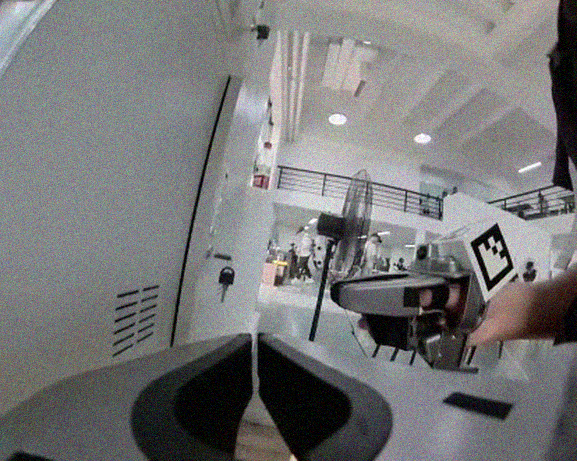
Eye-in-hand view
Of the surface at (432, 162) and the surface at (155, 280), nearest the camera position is the surface at (155, 280).
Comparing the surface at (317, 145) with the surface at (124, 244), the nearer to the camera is the surface at (124, 244).
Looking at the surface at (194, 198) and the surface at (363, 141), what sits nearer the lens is the surface at (194, 198).
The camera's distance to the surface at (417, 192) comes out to 6.57 meters.
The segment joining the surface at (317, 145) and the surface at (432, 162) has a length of 3.77 meters.
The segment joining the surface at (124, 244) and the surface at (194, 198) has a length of 0.13 meters.
